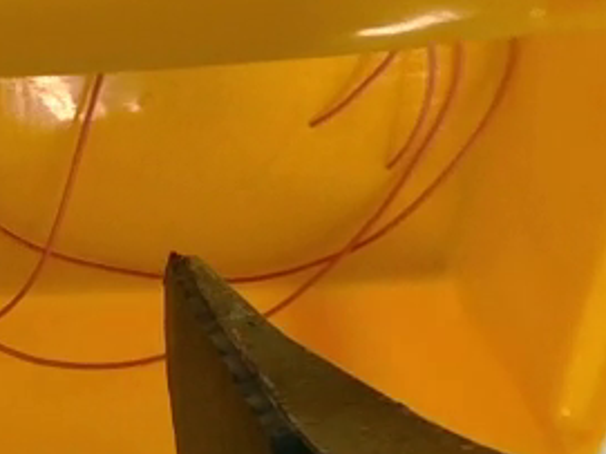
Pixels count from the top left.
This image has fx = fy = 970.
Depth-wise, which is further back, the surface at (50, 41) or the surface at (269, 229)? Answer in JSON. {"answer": "surface at (269, 229)"}
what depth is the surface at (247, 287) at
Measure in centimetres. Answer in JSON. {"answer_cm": 21.3}
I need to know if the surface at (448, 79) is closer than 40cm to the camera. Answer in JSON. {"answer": true}
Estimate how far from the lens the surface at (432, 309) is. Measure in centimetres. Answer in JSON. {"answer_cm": 21.6}
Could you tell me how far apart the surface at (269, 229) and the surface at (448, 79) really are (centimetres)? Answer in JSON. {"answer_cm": 4.6}
